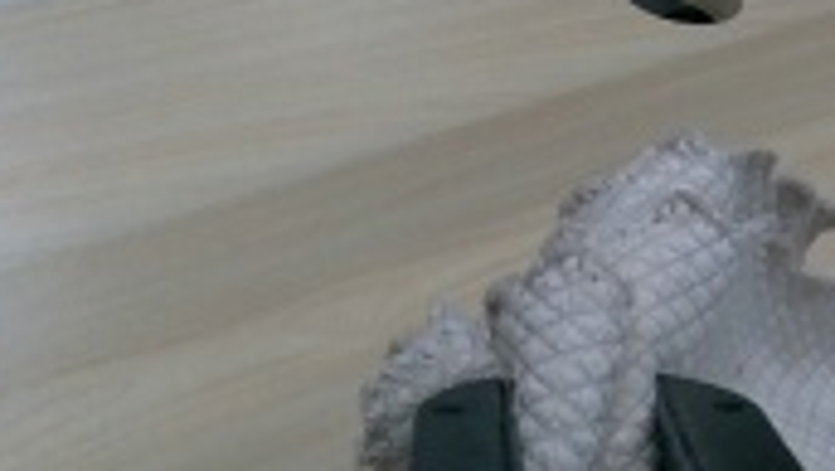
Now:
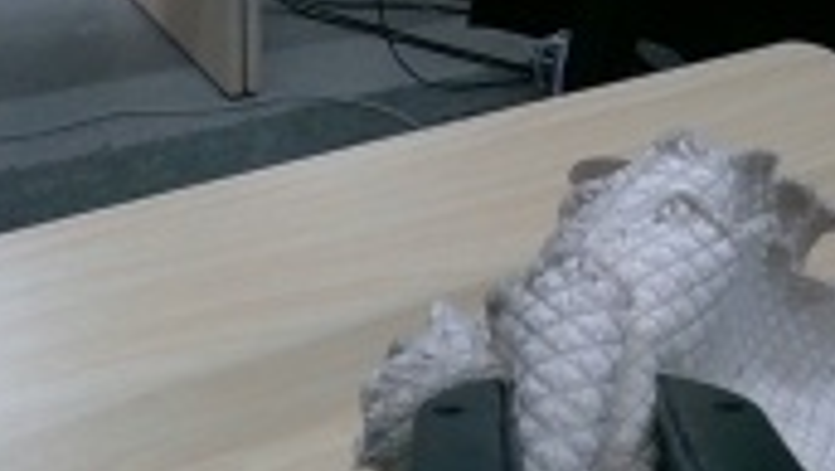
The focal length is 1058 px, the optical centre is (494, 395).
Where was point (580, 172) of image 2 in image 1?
out of view
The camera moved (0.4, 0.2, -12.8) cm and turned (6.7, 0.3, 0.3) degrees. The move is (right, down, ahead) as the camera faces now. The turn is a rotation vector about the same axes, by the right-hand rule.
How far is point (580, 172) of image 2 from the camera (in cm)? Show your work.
Same point in image 1: out of view, so can't triangulate
Depth by eye ≈ 54.5 cm
